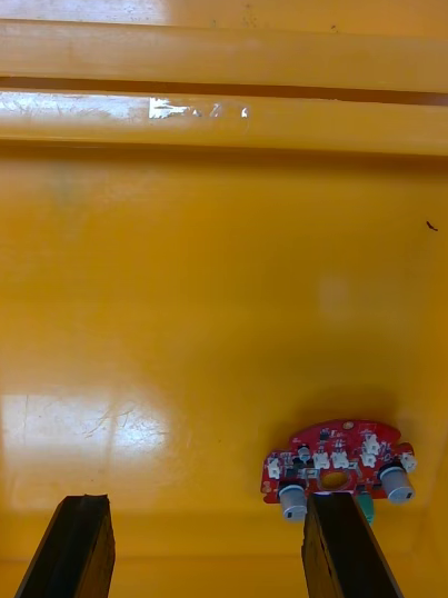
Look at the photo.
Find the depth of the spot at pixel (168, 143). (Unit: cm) 14.2 cm
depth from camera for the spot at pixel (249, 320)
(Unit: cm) 23.6 cm
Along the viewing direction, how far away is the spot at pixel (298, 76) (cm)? 13.6 cm
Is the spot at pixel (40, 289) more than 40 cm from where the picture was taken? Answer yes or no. no
